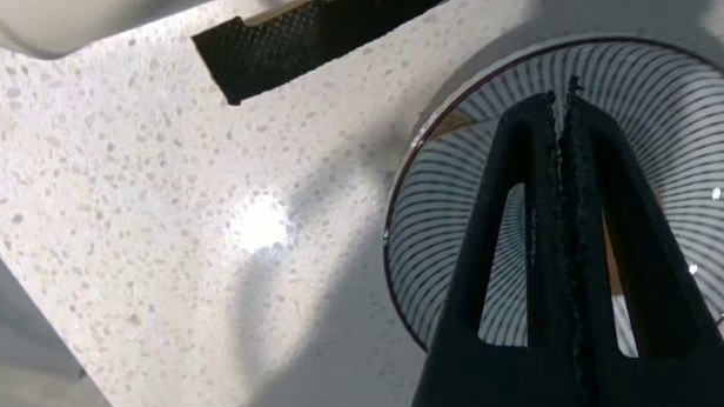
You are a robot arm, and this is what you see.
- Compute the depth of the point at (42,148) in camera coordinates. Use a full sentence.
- From where the picture was taken, the point at (42,148) is about 32.0 centimeters away.
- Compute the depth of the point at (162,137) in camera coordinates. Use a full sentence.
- From where the picture was taken, the point at (162,137) is about 31.9 centimeters away.
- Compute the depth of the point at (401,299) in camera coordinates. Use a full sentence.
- From where the picture was taken, the point at (401,299) is about 32.5 centimeters away.
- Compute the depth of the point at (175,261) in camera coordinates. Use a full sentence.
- From where the picture was taken, the point at (175,261) is about 34.9 centimeters away.
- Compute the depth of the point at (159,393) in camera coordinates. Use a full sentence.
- From where the picture was taken, the point at (159,393) is about 38.3 centimeters away.
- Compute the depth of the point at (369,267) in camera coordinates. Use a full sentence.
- From where the picture was taken, the point at (369,267) is about 35.4 centimeters away.
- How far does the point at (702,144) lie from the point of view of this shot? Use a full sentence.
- The depth of the point at (702,144) is 31.6 centimeters.
